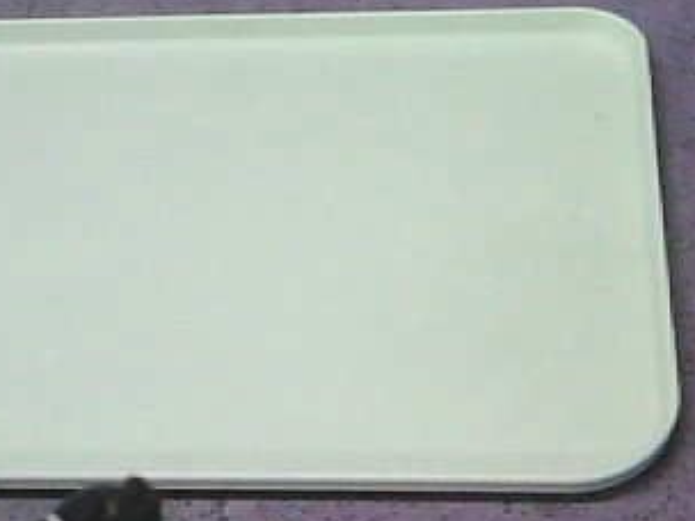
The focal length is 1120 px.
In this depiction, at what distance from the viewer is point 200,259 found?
1.426ft

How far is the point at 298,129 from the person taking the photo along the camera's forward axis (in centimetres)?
48.7

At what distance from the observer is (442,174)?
45.4 centimetres

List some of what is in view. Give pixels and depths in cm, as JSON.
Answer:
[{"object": "green tray", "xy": [213, 243], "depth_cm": 44.0}]

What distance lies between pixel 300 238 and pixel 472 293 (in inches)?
2.89

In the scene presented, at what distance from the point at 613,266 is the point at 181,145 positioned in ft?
0.633

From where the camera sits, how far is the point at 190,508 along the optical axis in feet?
1.179

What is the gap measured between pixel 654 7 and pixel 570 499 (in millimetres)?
286

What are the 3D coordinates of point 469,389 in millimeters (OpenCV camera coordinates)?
(41, 43, 373)

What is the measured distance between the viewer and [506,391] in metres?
0.370

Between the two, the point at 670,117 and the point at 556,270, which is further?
the point at 670,117

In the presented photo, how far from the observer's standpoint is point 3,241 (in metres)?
0.460

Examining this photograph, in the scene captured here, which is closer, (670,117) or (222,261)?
(222,261)

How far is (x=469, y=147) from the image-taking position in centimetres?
46.5

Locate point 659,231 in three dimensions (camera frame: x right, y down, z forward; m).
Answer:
(0.114, -0.010, 0.401)

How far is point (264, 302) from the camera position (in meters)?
0.415

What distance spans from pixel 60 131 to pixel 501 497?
271 mm

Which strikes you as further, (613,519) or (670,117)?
(670,117)
